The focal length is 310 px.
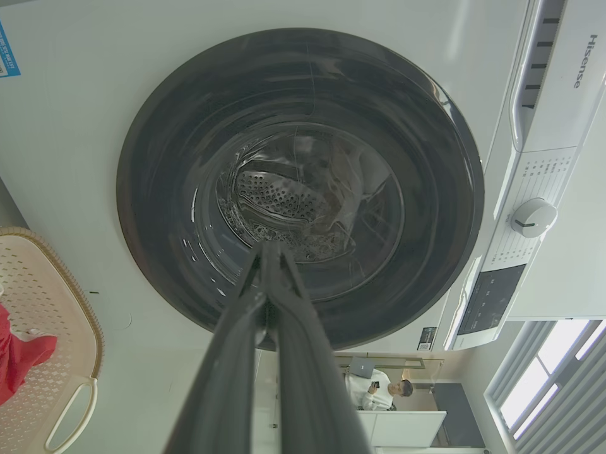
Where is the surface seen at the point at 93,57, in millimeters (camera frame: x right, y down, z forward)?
(-241, -198, 331)

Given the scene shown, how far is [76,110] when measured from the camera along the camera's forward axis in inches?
14.14

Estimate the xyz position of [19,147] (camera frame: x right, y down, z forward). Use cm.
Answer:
(-39.7, -11.4, 38.2)

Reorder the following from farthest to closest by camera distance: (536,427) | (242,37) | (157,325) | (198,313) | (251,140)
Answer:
(536,427), (157,325), (198,313), (251,140), (242,37)

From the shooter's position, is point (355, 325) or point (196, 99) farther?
point (355, 325)

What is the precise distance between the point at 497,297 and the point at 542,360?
2632mm

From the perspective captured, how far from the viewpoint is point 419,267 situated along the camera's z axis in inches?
18.05

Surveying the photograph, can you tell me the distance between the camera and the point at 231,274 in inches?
20.03

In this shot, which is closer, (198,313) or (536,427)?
(198,313)

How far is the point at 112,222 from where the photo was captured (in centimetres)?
44.4

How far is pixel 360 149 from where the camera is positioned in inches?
15.65

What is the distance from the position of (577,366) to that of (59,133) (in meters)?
3.049

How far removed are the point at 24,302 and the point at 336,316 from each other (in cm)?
48.5

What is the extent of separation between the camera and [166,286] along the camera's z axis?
1.509 feet

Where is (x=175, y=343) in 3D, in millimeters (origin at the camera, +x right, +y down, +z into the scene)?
(-261, 241, 595)

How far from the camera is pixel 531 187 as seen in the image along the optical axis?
1.473 ft

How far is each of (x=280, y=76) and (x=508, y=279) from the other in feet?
1.609

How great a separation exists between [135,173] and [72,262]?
0.852ft

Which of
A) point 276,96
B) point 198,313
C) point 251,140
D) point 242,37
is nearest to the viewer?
point 242,37

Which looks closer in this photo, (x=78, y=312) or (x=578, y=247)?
(x=78, y=312)

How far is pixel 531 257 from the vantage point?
0.527m

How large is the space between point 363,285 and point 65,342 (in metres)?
0.494

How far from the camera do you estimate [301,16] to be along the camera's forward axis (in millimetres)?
322
